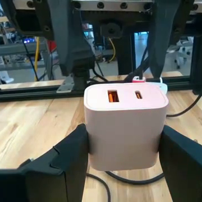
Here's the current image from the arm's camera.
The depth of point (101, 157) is 10.2 cm.
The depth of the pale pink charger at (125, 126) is 9.1 cm.
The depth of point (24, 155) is 36.8 cm.
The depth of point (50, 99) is 59.0 cm.
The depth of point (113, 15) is 16.6 cm.
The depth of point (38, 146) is 38.8 cm.
